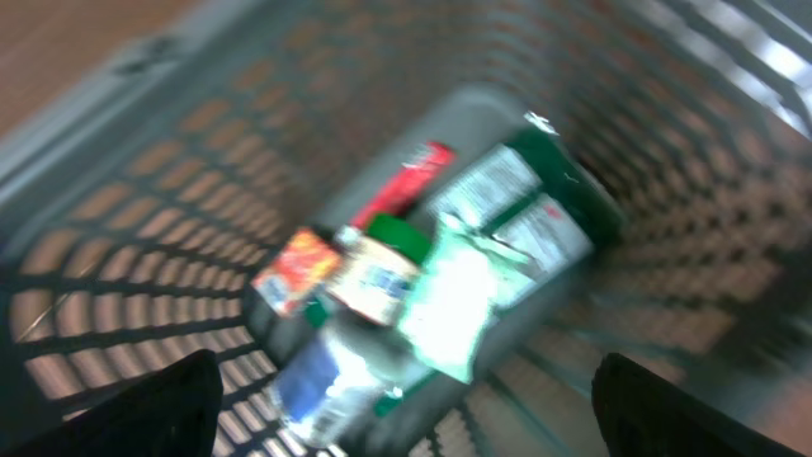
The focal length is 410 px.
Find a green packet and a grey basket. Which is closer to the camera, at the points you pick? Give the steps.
Green packet: pixel (472, 267), depth ≈ 38.0 cm
Grey basket: pixel (223, 140), depth ≈ 25.6 cm
Comparison: 25.6 < 38.0
Closer: grey basket
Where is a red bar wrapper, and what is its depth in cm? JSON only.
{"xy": [421, 169], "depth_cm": 43.0}
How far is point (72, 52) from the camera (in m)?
0.30
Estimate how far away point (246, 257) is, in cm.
38.2
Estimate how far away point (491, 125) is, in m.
0.44
